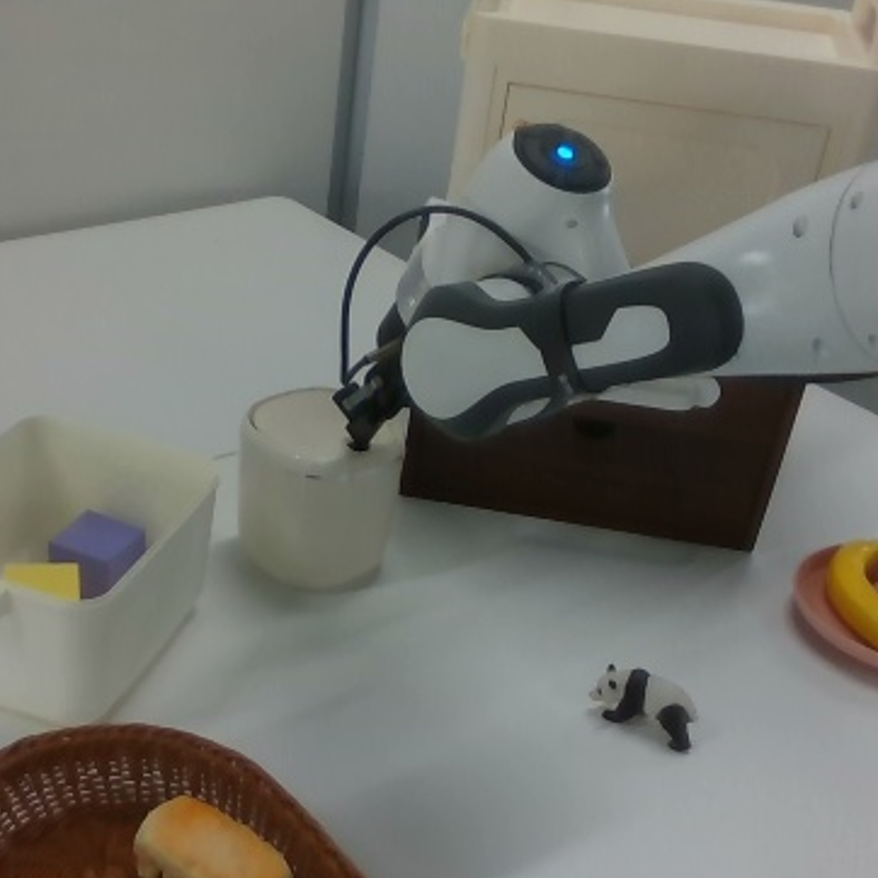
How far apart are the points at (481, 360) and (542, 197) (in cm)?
12.5
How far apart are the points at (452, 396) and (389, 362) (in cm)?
20.7
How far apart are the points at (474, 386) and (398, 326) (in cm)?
20.3
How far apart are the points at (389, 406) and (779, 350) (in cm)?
43.8
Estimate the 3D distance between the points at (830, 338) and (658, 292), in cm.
9.4
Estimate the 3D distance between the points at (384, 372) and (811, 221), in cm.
42.6
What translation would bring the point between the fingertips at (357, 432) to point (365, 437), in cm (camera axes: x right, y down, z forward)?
0.6, 0.5, -1.6
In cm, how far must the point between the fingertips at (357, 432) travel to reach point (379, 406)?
6.9
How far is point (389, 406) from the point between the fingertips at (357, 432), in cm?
8.1
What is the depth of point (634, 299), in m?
0.817
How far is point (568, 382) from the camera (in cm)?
86.6
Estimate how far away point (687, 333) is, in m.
0.799
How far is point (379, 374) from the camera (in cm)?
114.3
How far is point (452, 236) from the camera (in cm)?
101.2
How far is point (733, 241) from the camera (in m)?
0.792
